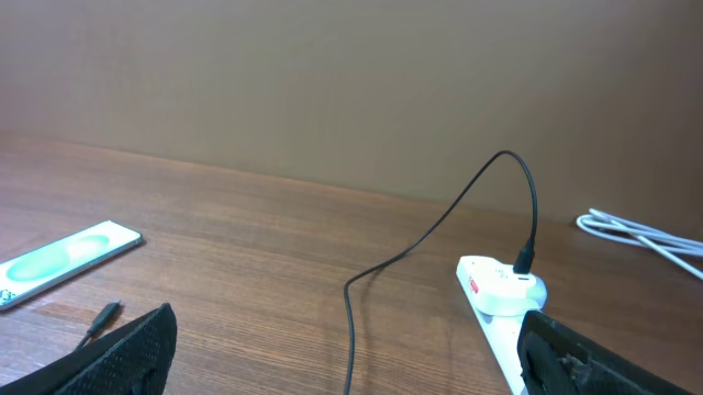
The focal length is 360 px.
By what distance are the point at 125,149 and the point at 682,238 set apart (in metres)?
0.95

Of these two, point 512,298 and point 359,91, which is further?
point 359,91

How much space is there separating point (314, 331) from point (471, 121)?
0.40 meters

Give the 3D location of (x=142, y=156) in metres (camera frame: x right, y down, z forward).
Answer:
(-0.381, -0.074, 0.655)

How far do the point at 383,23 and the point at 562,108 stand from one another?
0.962 ft

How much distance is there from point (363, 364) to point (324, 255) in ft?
0.53

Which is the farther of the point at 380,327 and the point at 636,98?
the point at 636,98

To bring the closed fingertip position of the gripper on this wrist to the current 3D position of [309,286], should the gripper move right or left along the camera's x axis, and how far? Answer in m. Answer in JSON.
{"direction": "left", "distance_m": 0.042}

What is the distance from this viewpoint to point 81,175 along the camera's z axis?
563 mm

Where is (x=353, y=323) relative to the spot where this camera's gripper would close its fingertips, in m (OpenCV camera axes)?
(0.005, 0.087, 0.247)

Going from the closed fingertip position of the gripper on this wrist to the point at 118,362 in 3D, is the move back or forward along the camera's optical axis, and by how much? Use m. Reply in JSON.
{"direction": "back", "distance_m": 0.023}

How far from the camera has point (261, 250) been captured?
43.2cm

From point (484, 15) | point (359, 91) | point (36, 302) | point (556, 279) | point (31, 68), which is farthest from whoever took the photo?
point (31, 68)

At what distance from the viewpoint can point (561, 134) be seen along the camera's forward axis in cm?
54.1

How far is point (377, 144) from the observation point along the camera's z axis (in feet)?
1.95

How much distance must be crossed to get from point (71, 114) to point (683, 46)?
3.250 ft

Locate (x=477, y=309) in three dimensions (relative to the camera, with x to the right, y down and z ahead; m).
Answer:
(0.131, 0.115, 0.360)

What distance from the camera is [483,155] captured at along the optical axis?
22.58 inches

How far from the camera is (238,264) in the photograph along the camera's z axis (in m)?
0.40

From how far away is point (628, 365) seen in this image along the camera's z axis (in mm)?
65

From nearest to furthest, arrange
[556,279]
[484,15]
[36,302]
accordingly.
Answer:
[36,302] → [556,279] → [484,15]

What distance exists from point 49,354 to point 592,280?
1.880 feet

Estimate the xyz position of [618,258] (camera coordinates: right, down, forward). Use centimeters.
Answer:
(38.9, 8.9, 50.7)

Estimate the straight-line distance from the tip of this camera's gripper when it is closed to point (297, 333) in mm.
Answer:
250

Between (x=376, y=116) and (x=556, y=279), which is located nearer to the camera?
(x=556, y=279)

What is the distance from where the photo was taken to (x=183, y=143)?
65.3cm

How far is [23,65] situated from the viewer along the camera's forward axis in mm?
645
